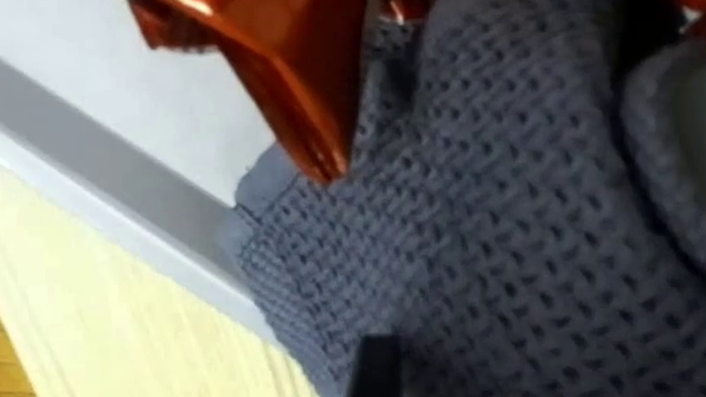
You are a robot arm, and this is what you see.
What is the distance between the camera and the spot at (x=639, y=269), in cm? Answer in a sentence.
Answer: The range from the camera to the spot at (x=639, y=269) is 11.9 cm.
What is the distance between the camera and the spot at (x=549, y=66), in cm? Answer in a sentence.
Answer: The range from the camera to the spot at (x=549, y=66) is 13.1 cm.
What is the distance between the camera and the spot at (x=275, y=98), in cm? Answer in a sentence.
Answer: The range from the camera to the spot at (x=275, y=98) is 15.4 cm.
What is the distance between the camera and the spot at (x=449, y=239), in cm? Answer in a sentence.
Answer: The range from the camera to the spot at (x=449, y=239) is 14.1 cm.
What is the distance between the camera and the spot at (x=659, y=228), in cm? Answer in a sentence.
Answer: The range from the camera to the spot at (x=659, y=228) is 12.0 cm.
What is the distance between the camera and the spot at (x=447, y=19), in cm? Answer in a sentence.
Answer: The range from the camera to the spot at (x=447, y=19) is 15.5 cm.
